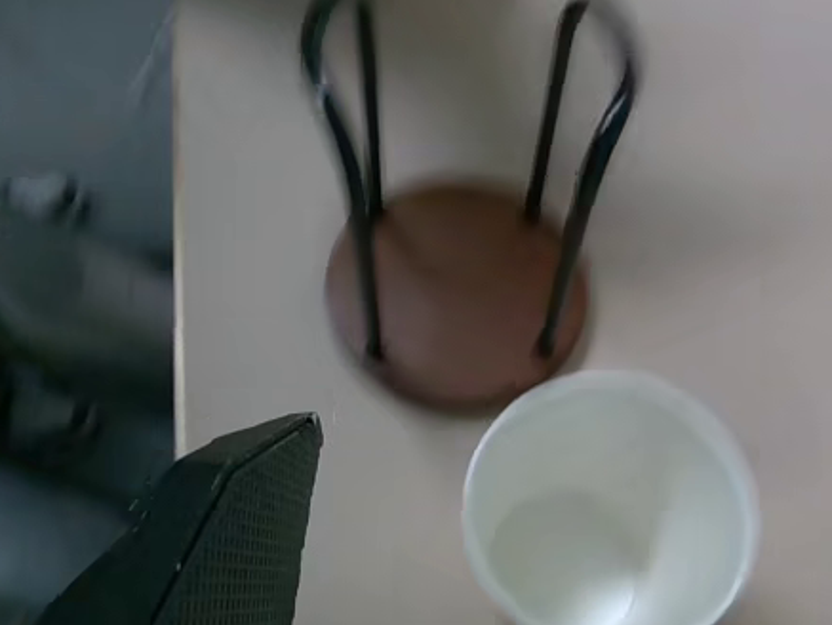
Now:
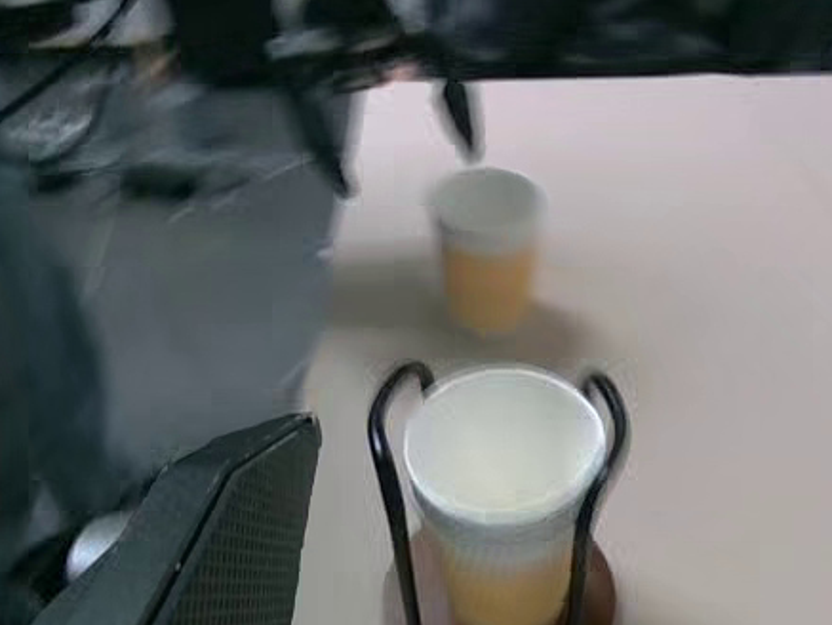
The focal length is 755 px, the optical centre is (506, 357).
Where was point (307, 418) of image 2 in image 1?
on the gripper
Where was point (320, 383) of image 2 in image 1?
[208, 46]
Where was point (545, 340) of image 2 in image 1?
out of view
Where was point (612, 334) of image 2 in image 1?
out of view
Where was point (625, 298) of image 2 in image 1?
out of view
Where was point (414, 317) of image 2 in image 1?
out of view
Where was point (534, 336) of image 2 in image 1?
out of view
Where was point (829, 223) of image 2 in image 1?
out of view
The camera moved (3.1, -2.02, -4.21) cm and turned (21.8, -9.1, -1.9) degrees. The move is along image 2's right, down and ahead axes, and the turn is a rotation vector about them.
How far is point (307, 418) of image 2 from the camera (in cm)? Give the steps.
In image 1: it moves with the camera, so can't triangulate
Depth ≈ 10.0 cm
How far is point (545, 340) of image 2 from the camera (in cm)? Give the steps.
In image 1: out of view, so can't triangulate
Depth ≈ 45.4 cm
